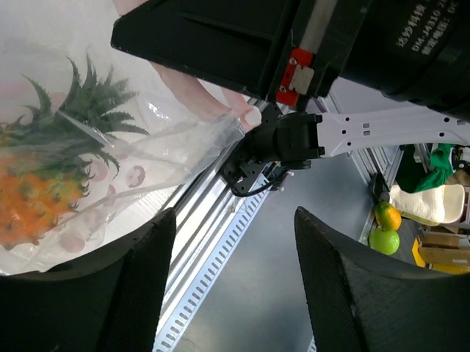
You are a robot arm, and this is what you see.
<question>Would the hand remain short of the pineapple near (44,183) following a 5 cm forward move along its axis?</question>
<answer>yes</answer>
